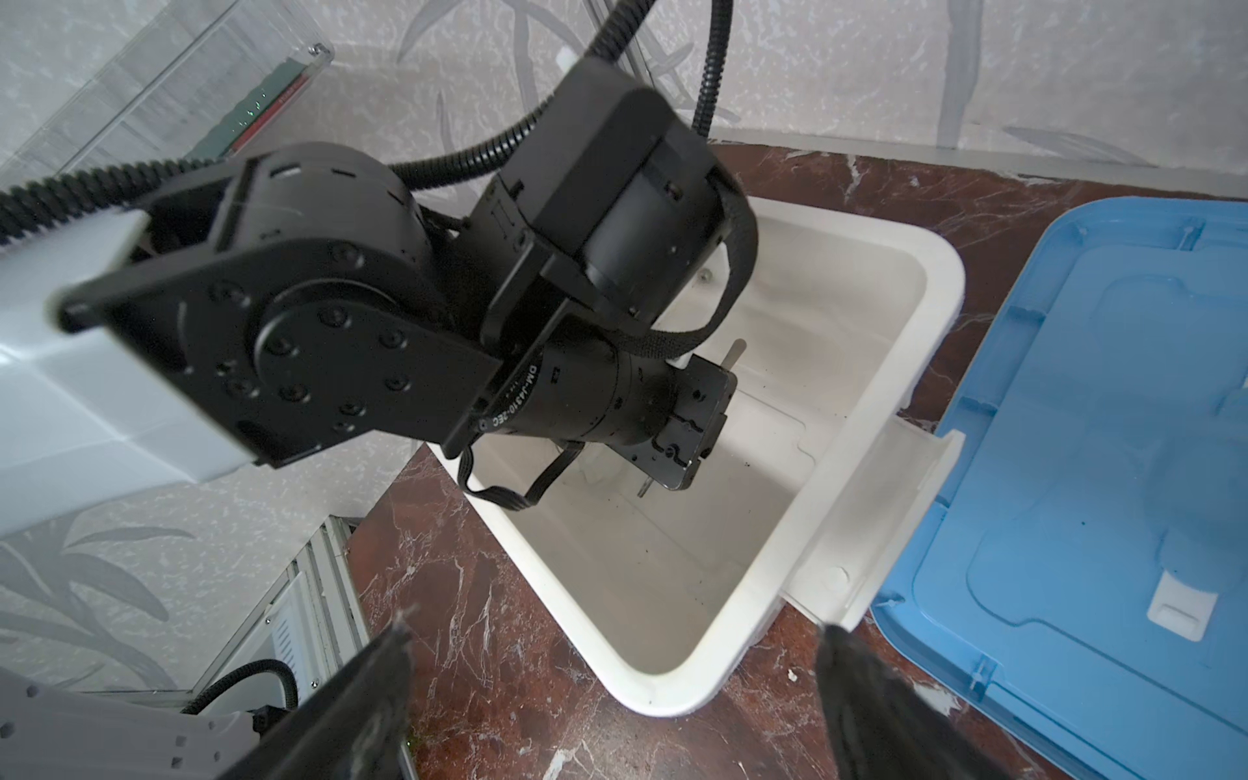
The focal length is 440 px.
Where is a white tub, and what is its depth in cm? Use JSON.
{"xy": [782, 540], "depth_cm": 17.5}
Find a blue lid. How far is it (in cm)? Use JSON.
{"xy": [1063, 594], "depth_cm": 24.7}
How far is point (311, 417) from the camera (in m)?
0.116
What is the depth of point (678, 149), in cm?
13.0
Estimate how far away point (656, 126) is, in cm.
12.5
